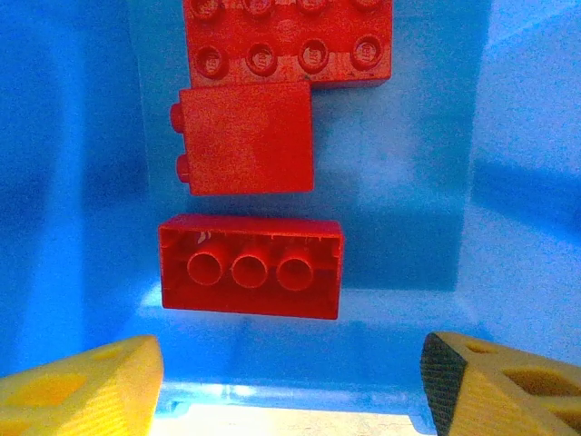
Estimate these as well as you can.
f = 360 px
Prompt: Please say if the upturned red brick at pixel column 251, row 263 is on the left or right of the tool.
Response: Left.

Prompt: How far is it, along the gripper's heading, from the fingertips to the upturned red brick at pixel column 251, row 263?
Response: About 4.1 cm.

